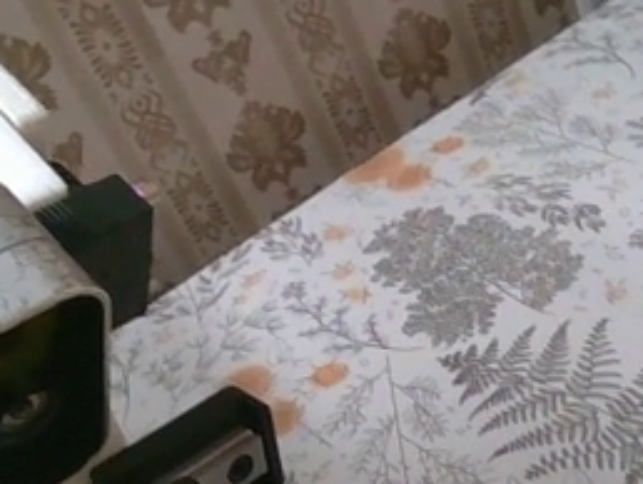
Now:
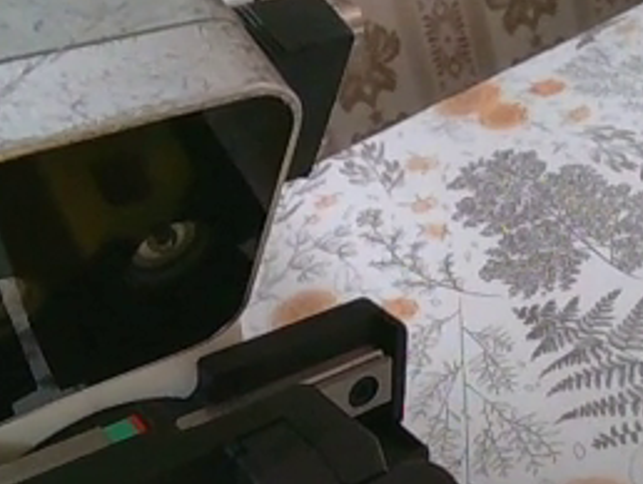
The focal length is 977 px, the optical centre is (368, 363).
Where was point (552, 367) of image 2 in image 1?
[479, 409]
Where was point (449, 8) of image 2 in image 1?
[346, 83]
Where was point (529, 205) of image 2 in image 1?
[442, 258]
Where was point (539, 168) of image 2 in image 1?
[448, 222]
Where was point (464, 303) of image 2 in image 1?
[391, 359]
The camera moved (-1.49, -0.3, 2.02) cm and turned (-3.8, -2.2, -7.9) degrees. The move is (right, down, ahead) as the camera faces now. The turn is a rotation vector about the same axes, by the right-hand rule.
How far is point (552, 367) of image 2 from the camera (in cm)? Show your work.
In image 1: (479, 409)
Lens distortion: small
With the camera's turn undone = (479, 409) rotated by (3.8, 2.2, 7.9) degrees = (514, 362)
Disparity in x = 514 − 552 = -38 px
Pixels from centre = 514 − 368 = 146 px
Depth = (focal length × move right − pixels from centre × move ahead) ÷ disparity = (977 × (-1.49) − 146 × 2.02) ÷ (-38) = (-1455.73 − 294.92) ÷ (-38) = -1750.65 ÷ (-38) = 46.1 cm
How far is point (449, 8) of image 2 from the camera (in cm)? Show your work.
In image 1: (346, 83)
Lens distortion: small
With the camera's turn undone = (346, 83) rotated by (3.8, 2.2, 7.9) degrees = (427, 14)
Disparity in x = 427 − 449 = -22 px
Pixels from centre = 427 − 368 = 59 px
Depth = (focal length × move right − pixels from centre × move ahead) ÷ disparity = (977 × (-1.49) − 59 × 2.02) ÷ (-22) = (-1455.73 − 119.18) ÷ (-22) = -1574.91 ÷ (-22) = 71.6 cm
